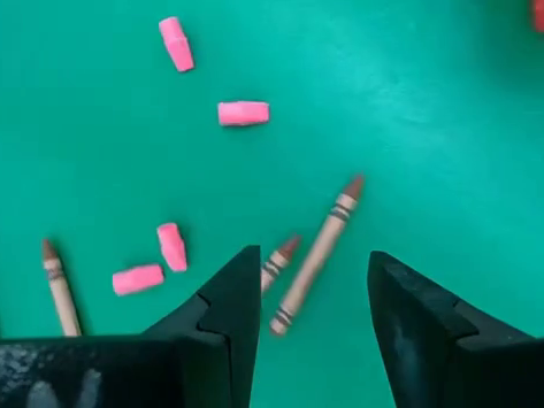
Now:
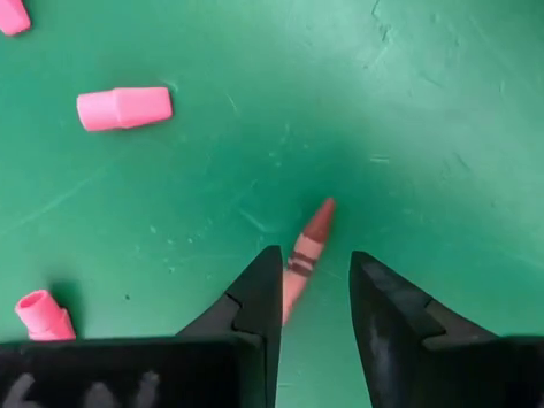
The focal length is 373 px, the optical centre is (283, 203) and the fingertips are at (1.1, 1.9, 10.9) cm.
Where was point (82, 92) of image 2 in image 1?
[219, 101]
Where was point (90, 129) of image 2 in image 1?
[222, 122]
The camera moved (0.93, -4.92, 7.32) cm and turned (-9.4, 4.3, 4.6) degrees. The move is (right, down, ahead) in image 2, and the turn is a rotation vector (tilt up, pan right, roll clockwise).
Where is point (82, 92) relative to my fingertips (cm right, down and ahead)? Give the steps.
Same point in image 1: (219, 101)
Lens distortion: small
Without the rotation = (219, 101) rotated by (9.4, -4.3, -4.6) degrees = (174, 36)
Parallax in x = 174 - 82 = 92 px
Pixels from centre = 174 - 283 = -109 px
Depth = (focal length * move right - pixels from centre * move ahead) / parallax = (373 * 0.93 - (-109) * 7.32) / 92 = (346.89 - (-797.88)) / 92 = 1144.77 / 92 = 12.4 cm
Right of the camera = (x - centre x) * depth / focal length = (82 - 283) * 12.4 / 373 = -6.7 cm
Down from the camera = (y - centre y) * depth / focal length = (92 - 203) * 12.4 / 373 = -3.7 cm
Offset = (right, down, depth) - fingertips = (-6.7, -3.7, 12.4) - (1.1, 1.9, 10.9) = (-7.8, -5.6, 1.5) cm
Is that point where the fingertips would close? no
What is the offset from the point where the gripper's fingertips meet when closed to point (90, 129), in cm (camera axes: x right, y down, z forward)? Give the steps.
Same point in image 1: (222, 122)
Lens distortion: small
Without the rotation = (222, 122) rotated by (9.4, -4.3, -4.6) degrees = (180, 60)
Parallax in x = 180 - 90 = 90 px
Pixels from centre = 180 - 283 = -103 px
Depth = (focal length * move right - pixels from centre * move ahead) / parallax = (373 * 0.93 - (-103) * 7.32) / 90 = (346.89 - (-753.96)) / 90 = 1100.85 / 90 = 12.2 cm
Right of the camera = (x - centre x) * depth / focal length = (90 - 283) * 12.2 / 373 = -6.3 cm
Down from the camera = (y - centre y) * depth / focal length = (129 - 203) * 12.2 / 373 = -2.4 cm
Offset = (right, down, depth) - fingertips = (-6.3, -2.4, 12.2) - (1.1, 1.9, 10.9) = (-7.4, -4.3, 1.3) cm
Is that point where the fingertips would close? no
